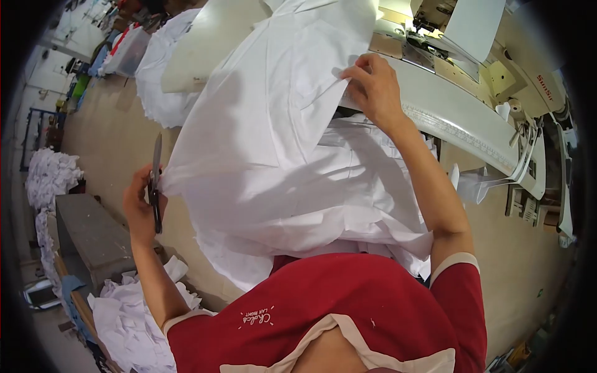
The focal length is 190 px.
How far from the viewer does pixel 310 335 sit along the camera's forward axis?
0.164 m

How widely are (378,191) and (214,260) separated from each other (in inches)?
20.11

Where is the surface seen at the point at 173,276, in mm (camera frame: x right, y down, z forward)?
(-738, 534, 952)

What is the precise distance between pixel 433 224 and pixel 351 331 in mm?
216

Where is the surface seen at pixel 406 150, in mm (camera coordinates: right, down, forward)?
(174, -62, 247)

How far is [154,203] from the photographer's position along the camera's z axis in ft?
0.685

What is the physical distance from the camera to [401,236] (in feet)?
0.772

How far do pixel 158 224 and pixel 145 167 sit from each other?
81mm

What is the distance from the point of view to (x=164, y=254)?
1165 millimetres

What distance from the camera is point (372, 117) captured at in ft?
0.839

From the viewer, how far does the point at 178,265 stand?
1.038 m

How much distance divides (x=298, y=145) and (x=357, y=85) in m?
0.140

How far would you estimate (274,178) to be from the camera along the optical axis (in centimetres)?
40.9

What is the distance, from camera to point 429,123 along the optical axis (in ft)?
0.874

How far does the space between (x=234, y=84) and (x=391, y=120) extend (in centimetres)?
24.4

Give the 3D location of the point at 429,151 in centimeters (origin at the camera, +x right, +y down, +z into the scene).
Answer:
(21.5, -6.2, 23.9)

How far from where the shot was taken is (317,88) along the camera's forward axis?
0.289m

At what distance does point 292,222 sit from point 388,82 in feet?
0.873
